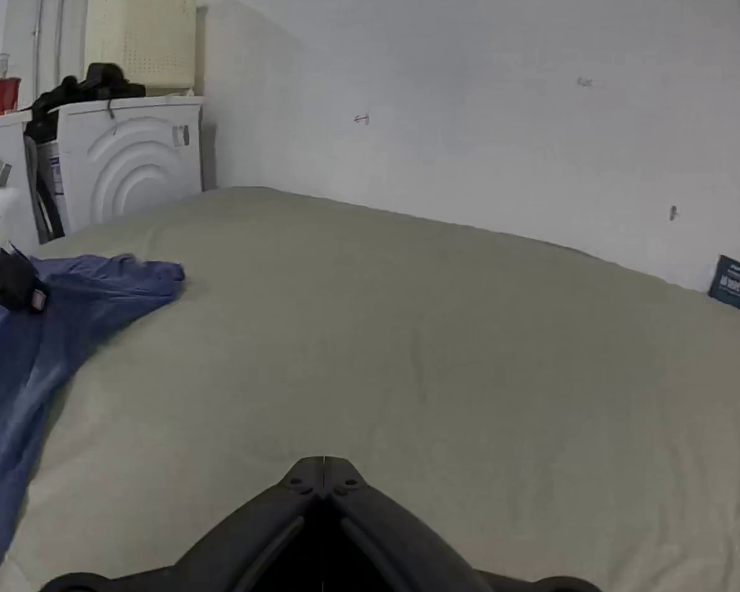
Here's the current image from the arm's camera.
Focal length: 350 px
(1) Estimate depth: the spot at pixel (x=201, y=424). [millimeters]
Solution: Close to 245 millimeters.
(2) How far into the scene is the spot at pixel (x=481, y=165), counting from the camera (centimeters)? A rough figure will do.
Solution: About 94 centimeters.
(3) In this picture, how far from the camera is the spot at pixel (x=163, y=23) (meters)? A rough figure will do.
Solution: The camera is 0.84 meters from the spot at pixel (x=163, y=23).
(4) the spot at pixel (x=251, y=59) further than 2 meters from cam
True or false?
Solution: false
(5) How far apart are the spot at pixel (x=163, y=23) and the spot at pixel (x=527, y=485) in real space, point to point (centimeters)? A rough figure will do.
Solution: I get 150 centimeters.
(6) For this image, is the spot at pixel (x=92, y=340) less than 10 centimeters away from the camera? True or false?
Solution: false
